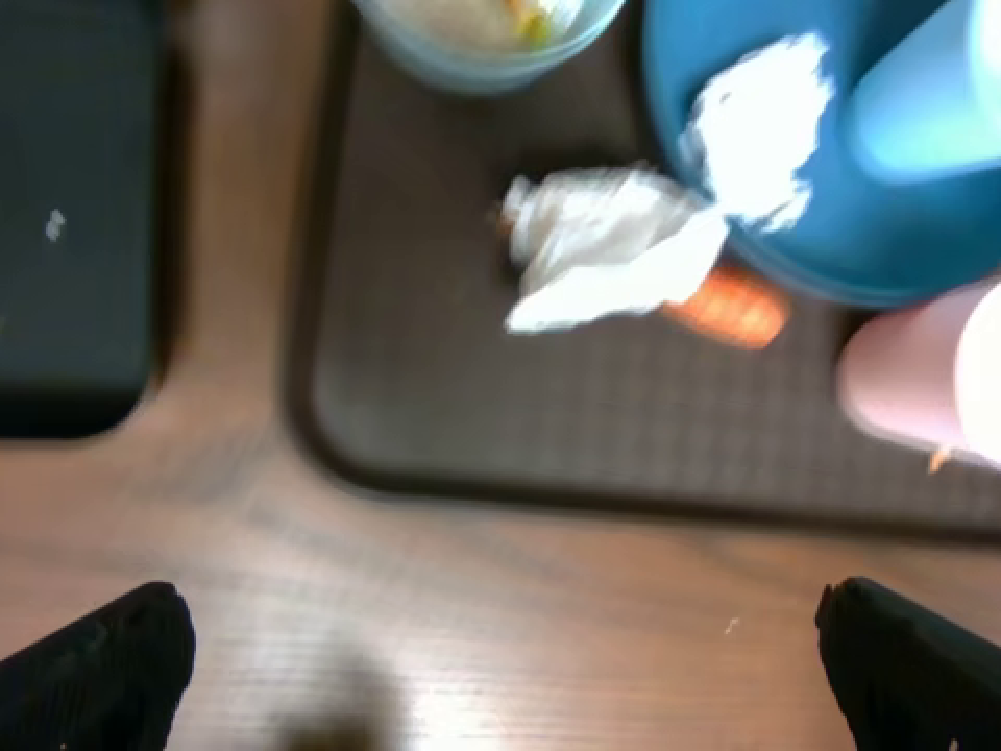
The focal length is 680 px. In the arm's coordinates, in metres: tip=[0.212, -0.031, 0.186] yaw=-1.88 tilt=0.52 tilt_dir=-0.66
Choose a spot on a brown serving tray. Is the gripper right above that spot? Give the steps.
Brown serving tray: pixel (618, 416)
Spot straight below the gripper: (411, 469)
Gap right in the picture: about 0.091 m
Gap up in the picture: about 0.023 m
Picture right, in the arm's axes = (cos(yaw), sin(yaw)) = (cos(-1.88), sin(-1.88)) = (-0.304, -0.953)
Picture up, in the arm's axes = (-sin(yaw), cos(yaw)) = (0.953, -0.304)
Move = gap right * picture right + gap up * picture up = 0.091 * (-0.304, -0.953) + 0.023 * (0.953, -0.304) = (-0.006, -0.094) m
New position = tip + move = (0.212, -0.031) + (-0.006, -0.094) = (0.206, -0.125) m
Distance to move = sqrt((-0.006)^2 + (-0.094)^2) = 0.094 m
Lined up (within 0.02 m)? 0.094 >= 0.02, so no
